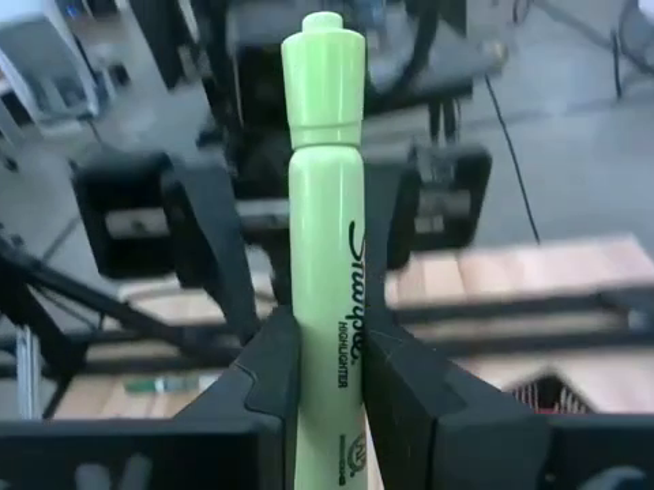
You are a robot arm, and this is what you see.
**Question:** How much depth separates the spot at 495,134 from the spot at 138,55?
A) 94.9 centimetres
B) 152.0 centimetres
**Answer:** B) 152.0 centimetres

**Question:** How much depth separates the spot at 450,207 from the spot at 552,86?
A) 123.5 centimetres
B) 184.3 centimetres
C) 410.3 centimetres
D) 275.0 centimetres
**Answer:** D) 275.0 centimetres

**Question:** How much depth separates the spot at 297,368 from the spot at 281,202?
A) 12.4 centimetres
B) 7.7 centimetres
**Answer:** A) 12.4 centimetres

